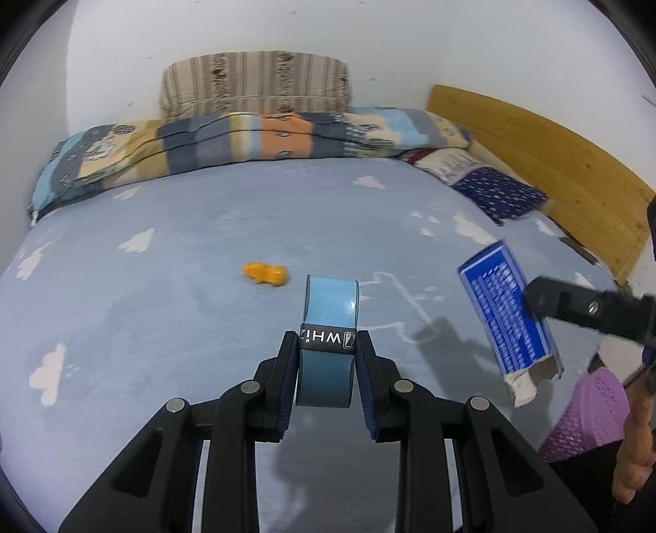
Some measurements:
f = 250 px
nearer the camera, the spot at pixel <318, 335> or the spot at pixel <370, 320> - The spot at pixel <318, 335>.
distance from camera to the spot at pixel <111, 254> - 34 centimeters.
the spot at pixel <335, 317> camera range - 11 centimeters.
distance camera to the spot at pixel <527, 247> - 51 centimeters.
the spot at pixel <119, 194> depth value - 53 centimeters.
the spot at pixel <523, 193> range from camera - 64 centimeters.
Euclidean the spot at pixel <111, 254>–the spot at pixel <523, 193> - 114 centimeters.
